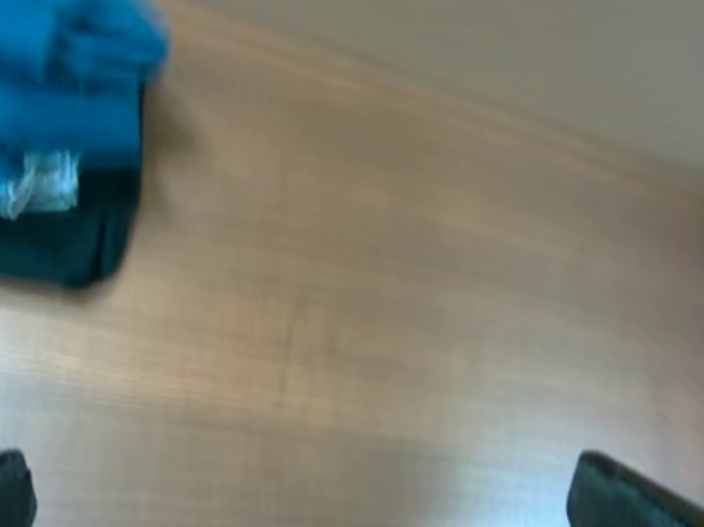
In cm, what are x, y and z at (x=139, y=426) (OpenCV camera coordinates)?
(-14.1, 10.8, 35.4)

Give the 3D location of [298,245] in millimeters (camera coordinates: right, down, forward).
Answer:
(-45, -15, 463)

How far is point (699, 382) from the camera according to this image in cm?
57.8

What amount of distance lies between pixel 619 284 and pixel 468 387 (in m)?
0.233

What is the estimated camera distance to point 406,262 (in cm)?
49.9

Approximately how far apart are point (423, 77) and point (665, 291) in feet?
1.132

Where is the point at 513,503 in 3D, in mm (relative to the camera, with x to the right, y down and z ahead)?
(125, 188, 439)

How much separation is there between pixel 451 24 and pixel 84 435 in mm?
485

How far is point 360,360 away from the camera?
1.443 ft

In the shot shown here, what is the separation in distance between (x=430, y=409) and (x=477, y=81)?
36.5 centimetres

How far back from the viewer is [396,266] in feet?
1.620

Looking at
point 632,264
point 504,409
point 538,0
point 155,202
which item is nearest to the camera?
point 155,202

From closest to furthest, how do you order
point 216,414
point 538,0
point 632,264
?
point 216,414, point 538,0, point 632,264

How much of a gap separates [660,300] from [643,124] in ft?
0.677

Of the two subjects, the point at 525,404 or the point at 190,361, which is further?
the point at 525,404

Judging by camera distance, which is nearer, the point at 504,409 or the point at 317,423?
the point at 317,423

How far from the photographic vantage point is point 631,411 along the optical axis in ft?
1.729

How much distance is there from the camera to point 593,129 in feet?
2.224

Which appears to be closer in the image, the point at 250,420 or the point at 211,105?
the point at 250,420

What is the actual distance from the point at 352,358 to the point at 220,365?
10.5 centimetres

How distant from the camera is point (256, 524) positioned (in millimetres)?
357

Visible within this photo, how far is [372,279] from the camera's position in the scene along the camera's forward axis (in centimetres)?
47.8

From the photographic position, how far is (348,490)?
39.1cm
